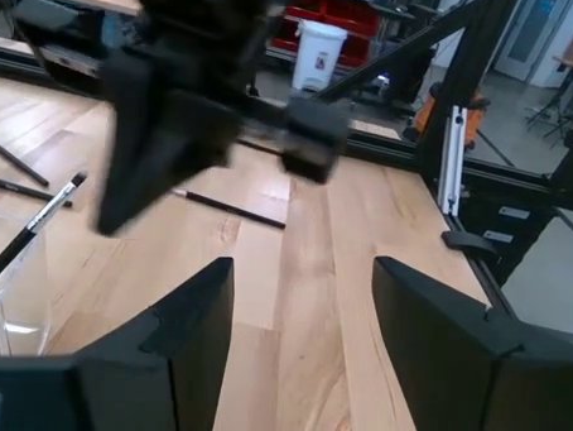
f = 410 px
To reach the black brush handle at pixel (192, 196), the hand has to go left.
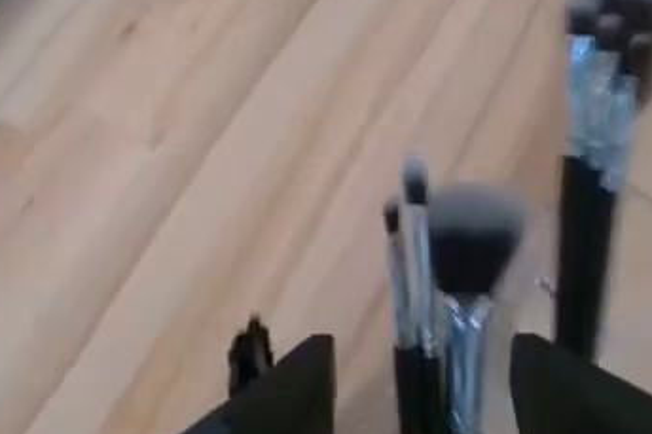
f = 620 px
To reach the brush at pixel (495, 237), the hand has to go right.
